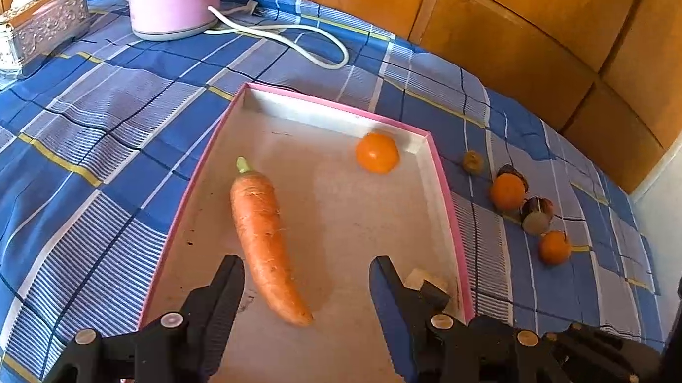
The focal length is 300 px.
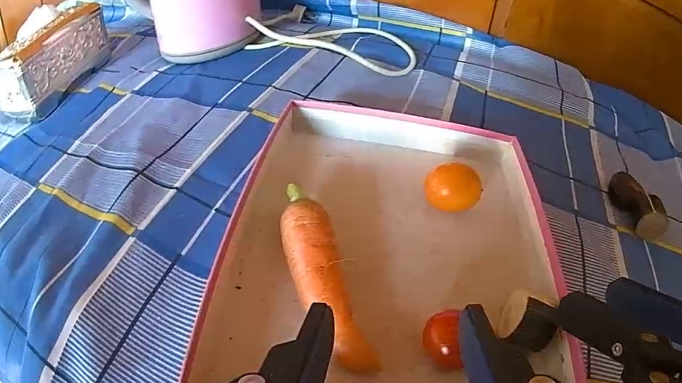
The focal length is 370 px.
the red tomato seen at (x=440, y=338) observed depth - 0.170 m
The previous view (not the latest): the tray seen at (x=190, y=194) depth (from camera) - 0.175 m
